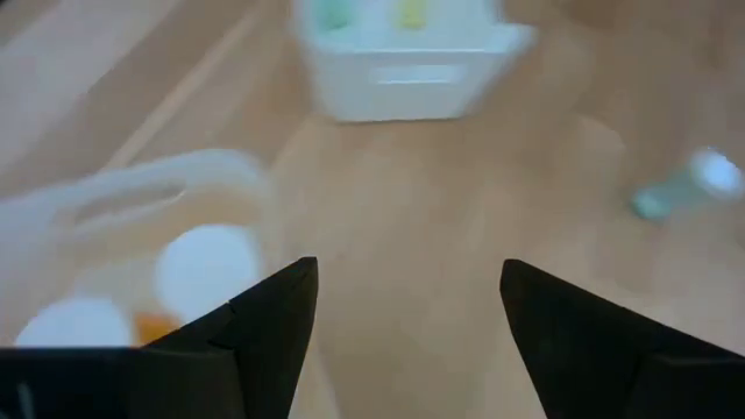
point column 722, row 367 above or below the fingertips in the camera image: below
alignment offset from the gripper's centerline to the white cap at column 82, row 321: left by 129 mm / down by 37 mm
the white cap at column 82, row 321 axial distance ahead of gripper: 29 mm
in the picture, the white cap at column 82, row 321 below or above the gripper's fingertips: below
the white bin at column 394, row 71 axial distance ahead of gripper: 151 mm
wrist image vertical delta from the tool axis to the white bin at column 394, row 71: up by 58 mm
